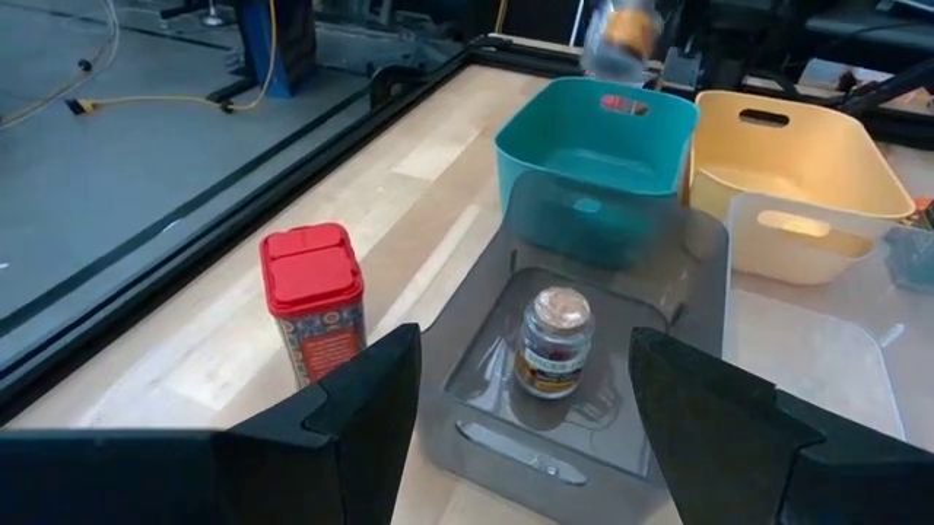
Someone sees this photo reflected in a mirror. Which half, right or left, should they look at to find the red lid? Right
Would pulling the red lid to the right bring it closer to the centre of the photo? Yes
